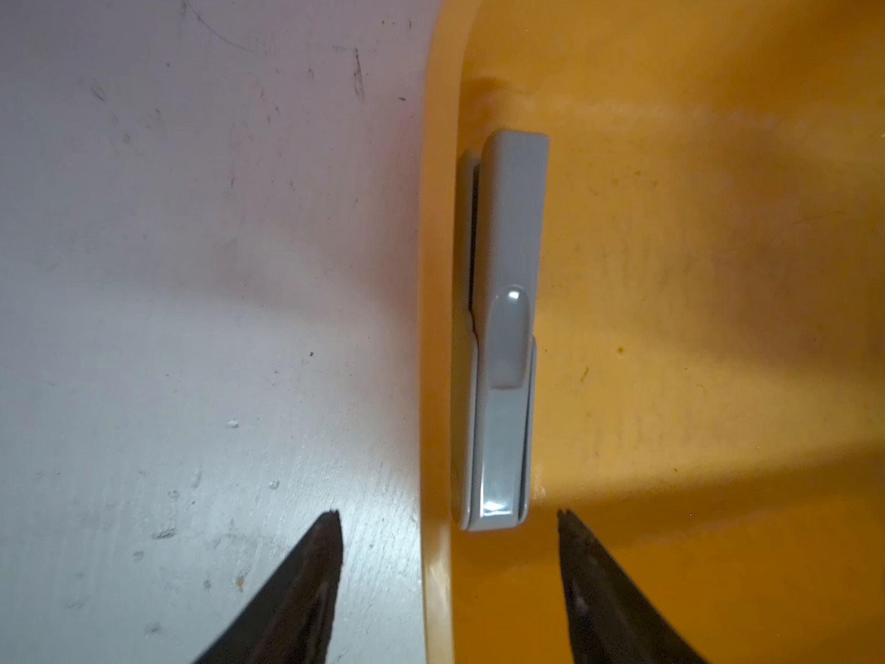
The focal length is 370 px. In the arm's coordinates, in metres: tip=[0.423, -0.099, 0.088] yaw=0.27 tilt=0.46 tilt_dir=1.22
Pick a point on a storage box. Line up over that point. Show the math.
Storage box: pixel (718, 286)
Spot straight below the gripper: (398, 431)
Offset right in the image ≈ 0.166 m
Offset up in the image ≈ 0.058 m
Image right, in the arm's axes = (cos(yaw), sin(yaw)) = (cos(0.27), sin(0.27)) = (0.964, 0.267)
Image up, in the arm's axes = (-sin(yaw), cos(yaw)) = (-0.267, 0.964)
Move = offset right × image right + offset up × image up = 0.166 × (0.964, 0.267) + 0.058 × (-0.267, 0.964) = (0.145, 0.100) m
Target = tip + move = (0.423, -0.099) + (0.145, 0.100) = (0.568, 0.001) m
Distance to move = √(0.145² + 0.100²) = 0.176 m
Already lined up (within 0.02 m)? 0.176 ≥ 0.02, so no
